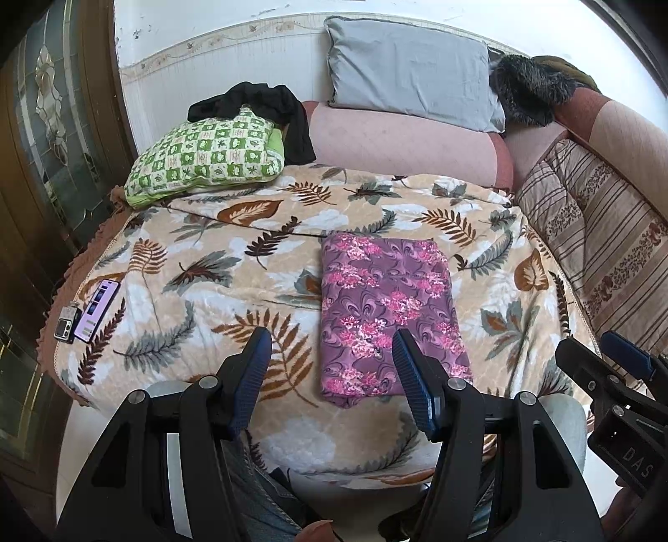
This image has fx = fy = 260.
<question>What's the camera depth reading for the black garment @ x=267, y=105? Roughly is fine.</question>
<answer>Approximately 66 cm.</answer>
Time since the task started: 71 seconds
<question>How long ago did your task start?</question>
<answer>71 seconds ago</answer>
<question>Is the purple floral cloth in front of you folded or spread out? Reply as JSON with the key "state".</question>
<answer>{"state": "folded"}</answer>
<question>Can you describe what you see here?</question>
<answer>A leaf-patterned beige cover is spread over a seat or bed with a purple floral cloth on it, pillows and dark fabric along the back, and black gripper fingers in the foreground.</answer>
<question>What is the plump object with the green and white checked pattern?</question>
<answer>A pillow</answer>
